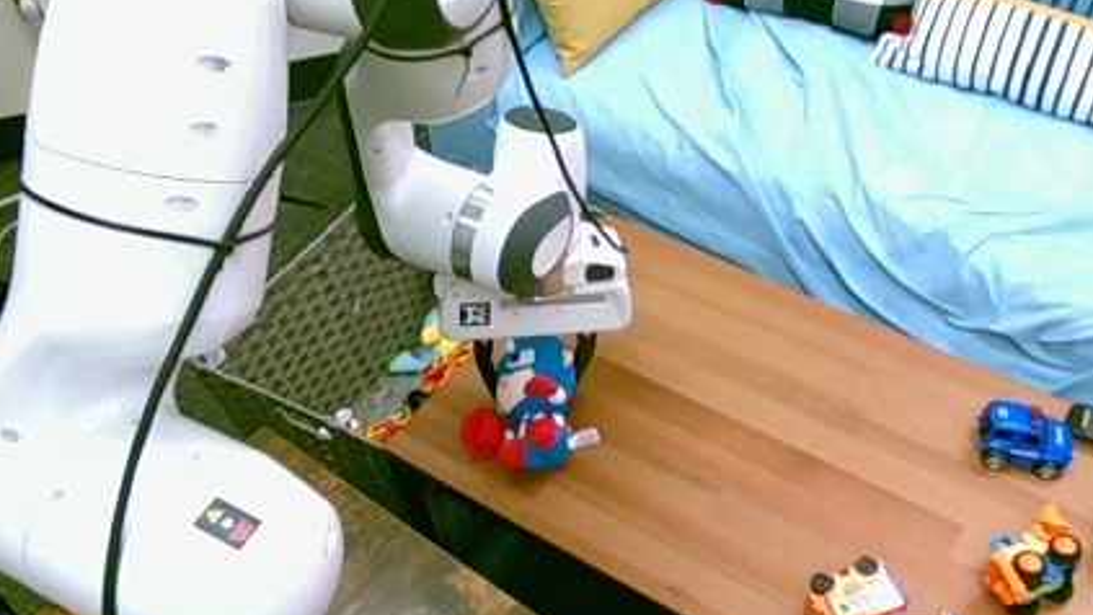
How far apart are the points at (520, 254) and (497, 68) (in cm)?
21.1
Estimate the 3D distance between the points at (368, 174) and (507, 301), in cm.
24.1
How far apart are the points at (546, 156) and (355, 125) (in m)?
0.177
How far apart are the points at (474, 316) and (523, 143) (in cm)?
22.5
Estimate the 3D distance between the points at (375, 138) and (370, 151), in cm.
2.0
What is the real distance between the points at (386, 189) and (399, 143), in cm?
4.7
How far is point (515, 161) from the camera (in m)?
0.895
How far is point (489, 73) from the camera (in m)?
0.692
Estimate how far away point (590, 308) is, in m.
1.075
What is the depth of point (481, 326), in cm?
106.1
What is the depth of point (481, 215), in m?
0.871
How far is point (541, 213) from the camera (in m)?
0.884
